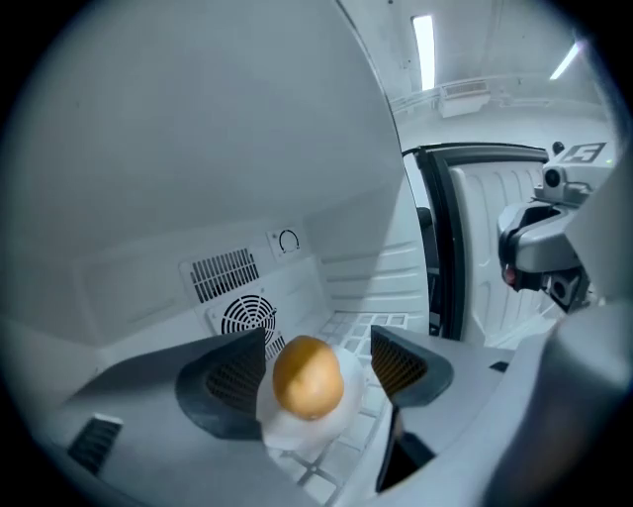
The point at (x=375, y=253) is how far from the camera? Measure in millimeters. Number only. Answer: 242
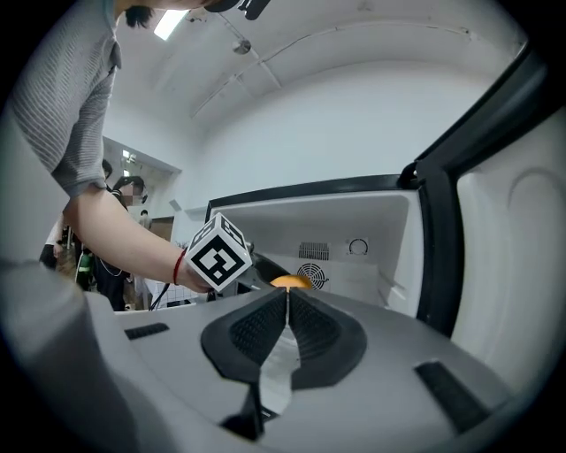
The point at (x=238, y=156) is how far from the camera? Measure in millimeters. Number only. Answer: 1392
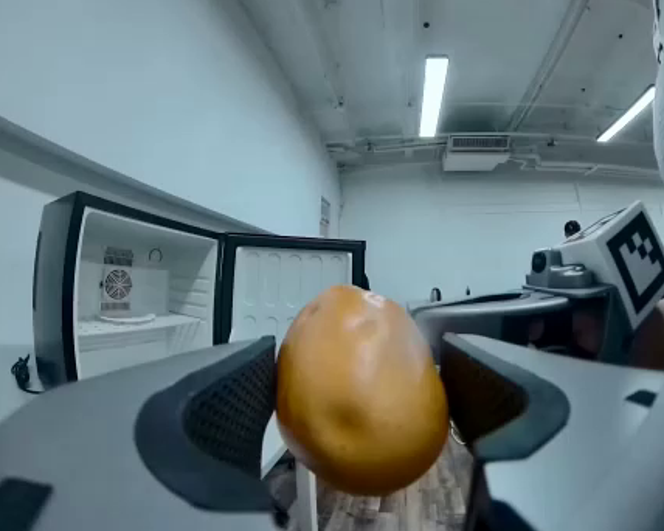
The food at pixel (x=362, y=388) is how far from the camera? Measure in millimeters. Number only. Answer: 68
